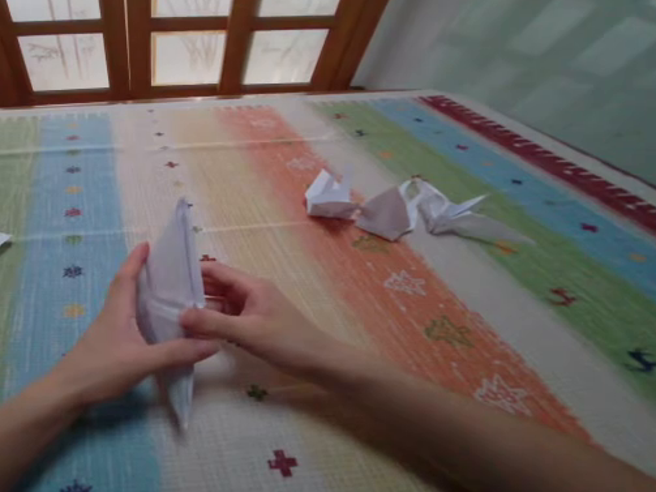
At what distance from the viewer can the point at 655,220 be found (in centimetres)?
74.9

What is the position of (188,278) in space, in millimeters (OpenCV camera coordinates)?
(-88, 30, 265)

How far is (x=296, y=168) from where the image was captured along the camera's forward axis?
63.1cm

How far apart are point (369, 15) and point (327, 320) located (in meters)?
2.256

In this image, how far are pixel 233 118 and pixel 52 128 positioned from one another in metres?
0.328

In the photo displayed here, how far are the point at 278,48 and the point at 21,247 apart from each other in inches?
85.33

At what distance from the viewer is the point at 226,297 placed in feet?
1.055

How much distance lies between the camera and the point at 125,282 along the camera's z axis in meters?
0.277

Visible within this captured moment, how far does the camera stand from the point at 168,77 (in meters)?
1.922

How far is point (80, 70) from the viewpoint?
168.8 cm

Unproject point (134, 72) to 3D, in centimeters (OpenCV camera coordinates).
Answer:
(-92.5, -119.6, 184.3)

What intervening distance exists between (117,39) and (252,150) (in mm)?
1699

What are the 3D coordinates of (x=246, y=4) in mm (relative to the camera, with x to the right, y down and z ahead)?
(-324, -1467, 1776)

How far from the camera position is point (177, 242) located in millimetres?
257

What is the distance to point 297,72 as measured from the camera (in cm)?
223.1

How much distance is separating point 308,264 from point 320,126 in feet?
1.332

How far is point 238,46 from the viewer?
194.7 centimetres
